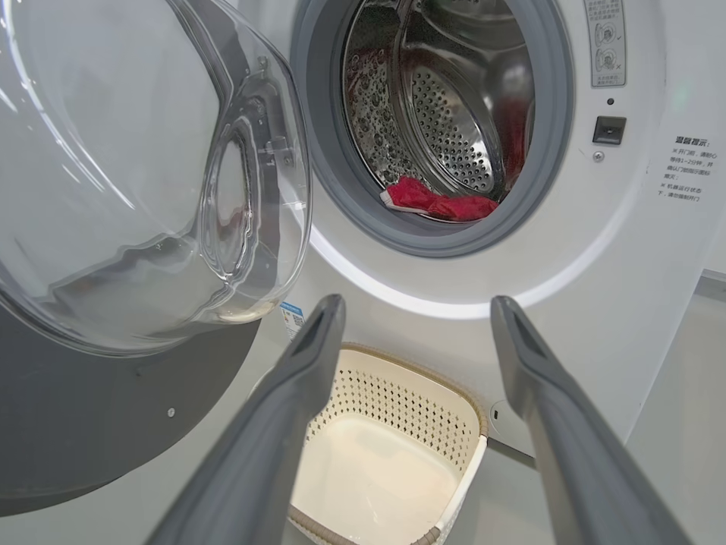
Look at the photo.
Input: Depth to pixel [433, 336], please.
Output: 480 millimetres
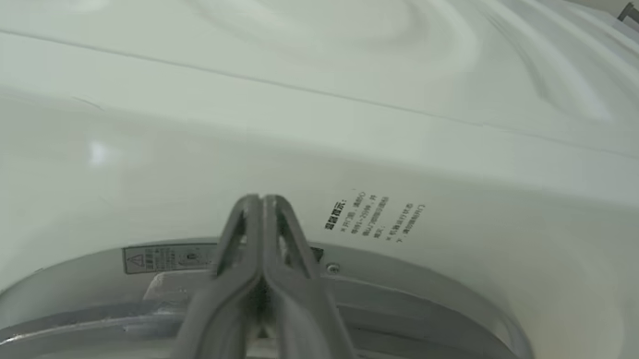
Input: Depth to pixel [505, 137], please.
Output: 226 millimetres
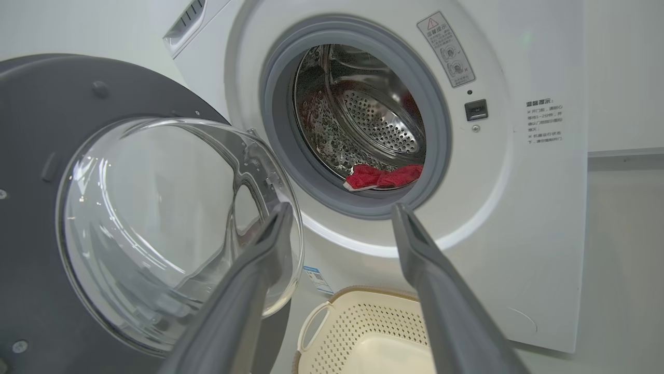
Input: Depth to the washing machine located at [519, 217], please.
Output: 305 millimetres
